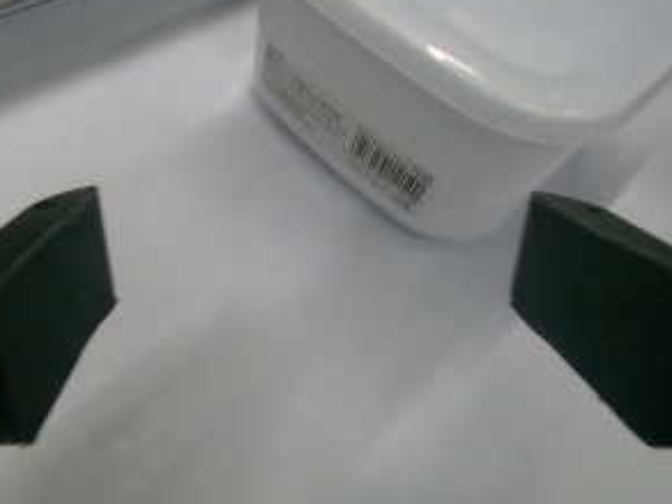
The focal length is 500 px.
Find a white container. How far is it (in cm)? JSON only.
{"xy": [452, 63], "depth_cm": 11.2}
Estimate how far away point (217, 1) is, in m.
0.21
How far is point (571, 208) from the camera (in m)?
0.09
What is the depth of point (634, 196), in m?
0.19
